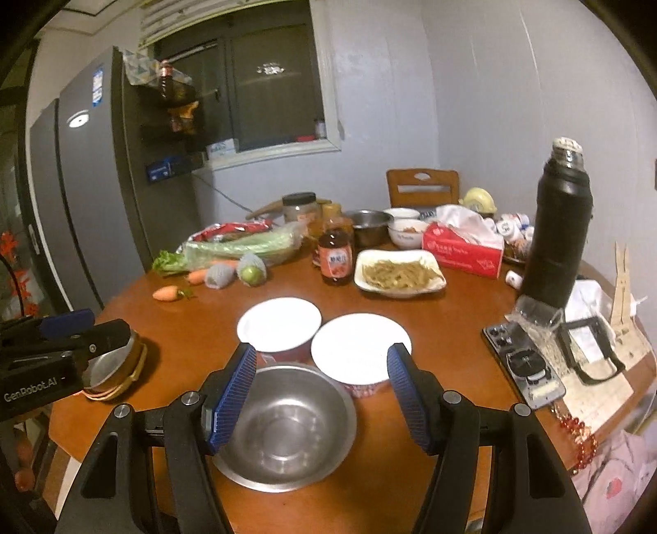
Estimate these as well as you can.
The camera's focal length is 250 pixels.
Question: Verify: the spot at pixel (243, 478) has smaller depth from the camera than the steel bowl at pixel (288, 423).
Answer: yep

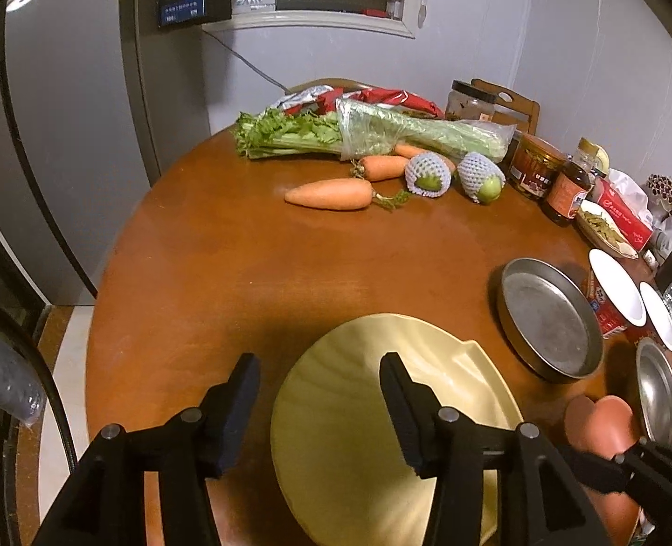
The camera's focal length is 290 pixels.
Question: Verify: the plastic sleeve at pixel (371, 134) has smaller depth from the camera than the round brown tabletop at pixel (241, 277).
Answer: nope

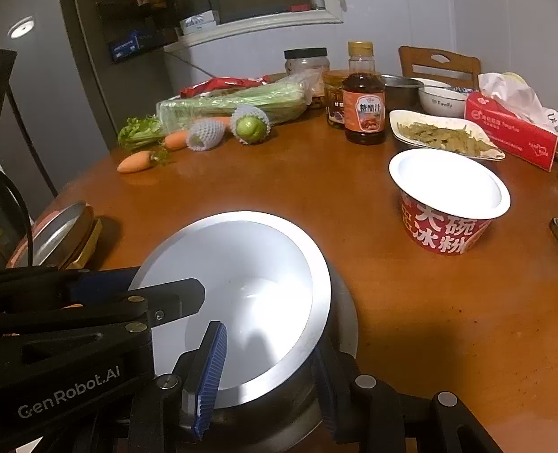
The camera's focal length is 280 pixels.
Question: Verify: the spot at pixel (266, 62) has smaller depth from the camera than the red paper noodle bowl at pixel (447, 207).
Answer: nope

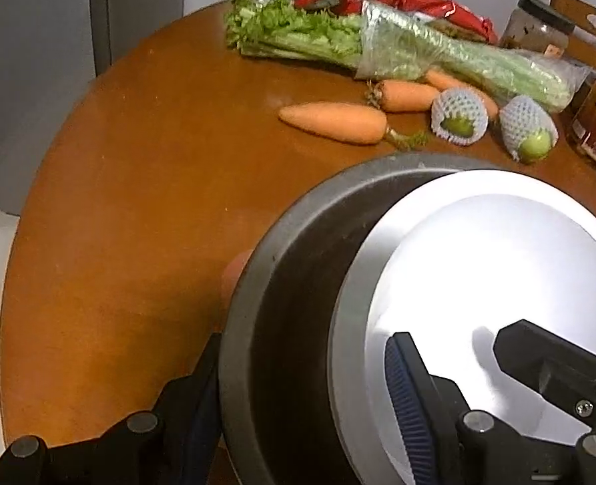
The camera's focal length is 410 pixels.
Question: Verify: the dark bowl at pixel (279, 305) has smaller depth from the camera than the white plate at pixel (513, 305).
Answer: yep

